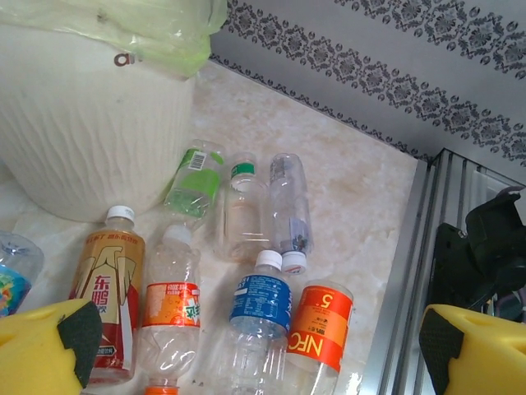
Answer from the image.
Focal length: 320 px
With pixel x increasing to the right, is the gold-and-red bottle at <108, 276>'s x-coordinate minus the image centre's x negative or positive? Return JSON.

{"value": "negative"}

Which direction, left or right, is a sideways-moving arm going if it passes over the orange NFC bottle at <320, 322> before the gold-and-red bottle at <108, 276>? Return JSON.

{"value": "left"}

